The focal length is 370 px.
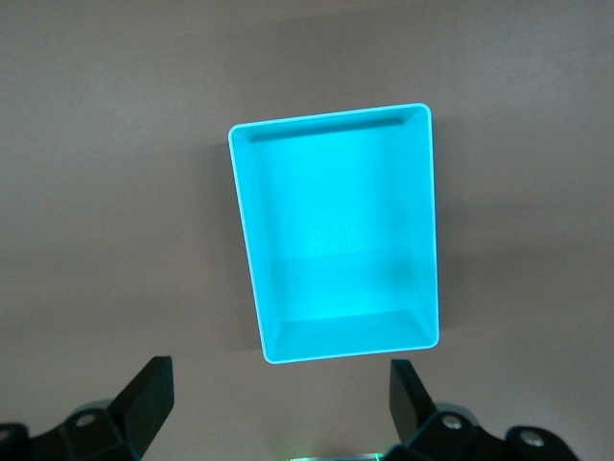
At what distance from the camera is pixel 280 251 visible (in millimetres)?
566

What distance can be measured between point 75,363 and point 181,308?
0.699 ft

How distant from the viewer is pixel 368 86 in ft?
1.690

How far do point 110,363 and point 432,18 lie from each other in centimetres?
72.0

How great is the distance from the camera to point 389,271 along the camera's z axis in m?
0.572

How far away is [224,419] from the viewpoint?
63.8 cm

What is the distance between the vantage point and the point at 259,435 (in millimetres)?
644

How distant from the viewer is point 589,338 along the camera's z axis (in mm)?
595

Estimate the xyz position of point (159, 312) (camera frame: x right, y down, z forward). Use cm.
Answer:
(-24.1, 13.0, 59.5)

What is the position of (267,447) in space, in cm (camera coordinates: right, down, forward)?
(-7.4, 37.9, 64.9)

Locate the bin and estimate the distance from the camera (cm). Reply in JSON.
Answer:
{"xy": [331, 117], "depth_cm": 45.6}

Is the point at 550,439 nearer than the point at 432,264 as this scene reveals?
Yes

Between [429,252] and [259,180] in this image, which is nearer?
[429,252]

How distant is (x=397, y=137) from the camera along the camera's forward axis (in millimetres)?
526

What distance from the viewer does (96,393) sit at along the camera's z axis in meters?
0.628

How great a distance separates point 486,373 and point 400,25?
1.811ft

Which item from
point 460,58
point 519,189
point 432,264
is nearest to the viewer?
point 432,264

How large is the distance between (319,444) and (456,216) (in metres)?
0.452
